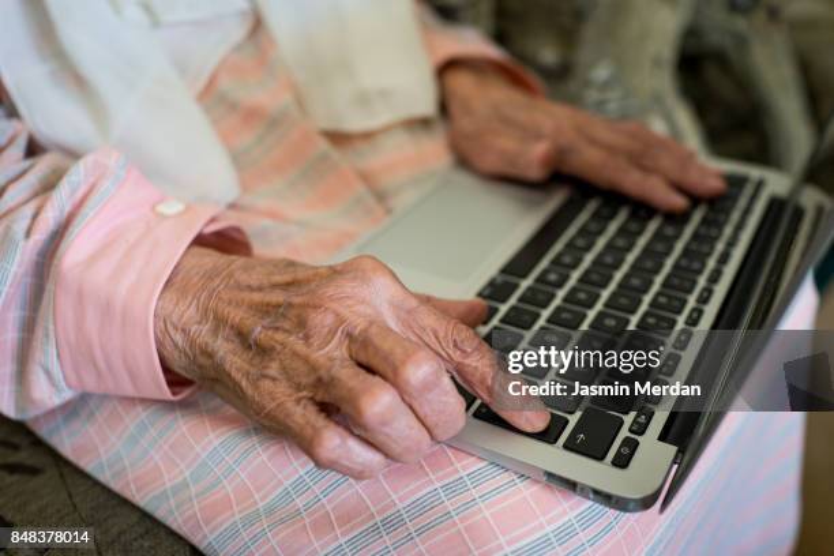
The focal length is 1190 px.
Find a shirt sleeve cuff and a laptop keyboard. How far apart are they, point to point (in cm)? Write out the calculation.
Shirt sleeve cuff: at (128, 288), depth: about 65.7 cm
Laptop keyboard: at (609, 303), depth: about 70.4 cm
Gap across the image: about 27.4 cm
Depth gap = 70.4 - 65.7 = 4.7 cm
Distance = sqrt(gap across the image^2 + depth gap^2) = sqrt(27.4^2 + 4.7^2) = 27.8 cm
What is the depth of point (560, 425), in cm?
60.4
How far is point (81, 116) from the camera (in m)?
0.76
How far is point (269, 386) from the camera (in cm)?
61.7
